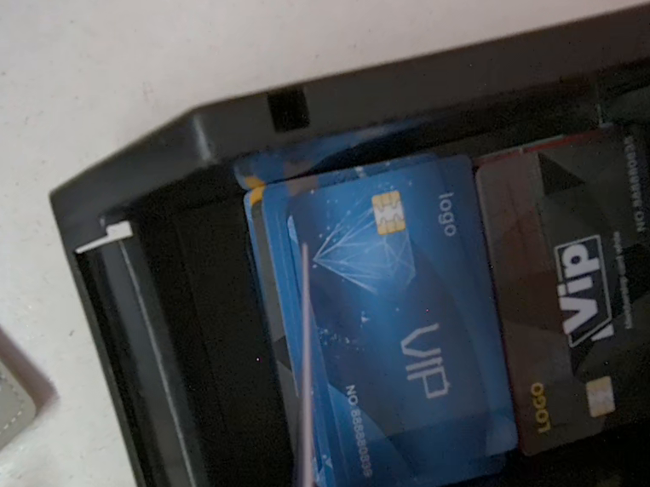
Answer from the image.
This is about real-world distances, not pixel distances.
From point column 417, row 176 to point column 114, row 214 it is 3.2 in.
Between point column 553, row 71 and point column 114, row 214, the one more in the foreground is point column 553, row 71.
Straight-line distance, point column 405, row 296 to point column 553, row 71: 2.9 in.
Between point column 481, row 212 and point column 505, row 289, the distance is 0.9 in.
Point column 405, row 296 lies at roughly 6.5 in from the camera.
Relative to the camera, point column 481, row 212 sits at a depth of 6.6 in.
The camera is separated from point column 417, row 241 by 6.5 in.
